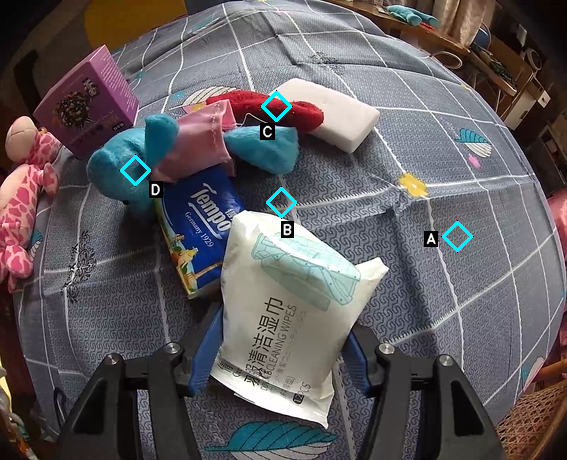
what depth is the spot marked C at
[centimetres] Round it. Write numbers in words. twelve centimetres
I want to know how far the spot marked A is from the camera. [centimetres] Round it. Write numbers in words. thirteen centimetres
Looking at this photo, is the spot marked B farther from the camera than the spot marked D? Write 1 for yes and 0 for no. 1
